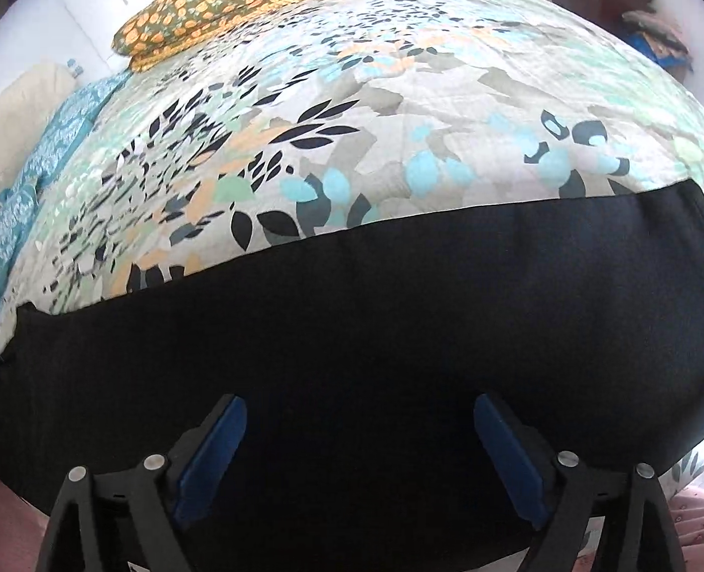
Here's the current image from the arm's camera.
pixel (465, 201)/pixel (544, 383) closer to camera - pixel (544, 383)
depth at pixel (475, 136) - 18 centimetres
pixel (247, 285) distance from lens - 15 centimetres
